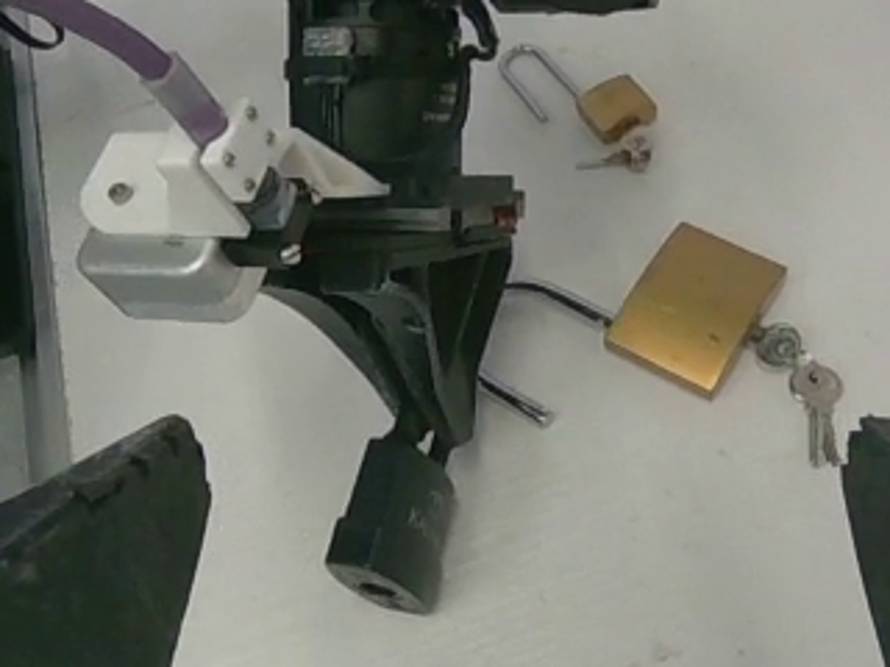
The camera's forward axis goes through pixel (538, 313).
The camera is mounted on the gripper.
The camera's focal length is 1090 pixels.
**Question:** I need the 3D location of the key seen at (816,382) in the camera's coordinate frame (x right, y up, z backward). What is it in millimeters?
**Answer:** (112, -28, -435)

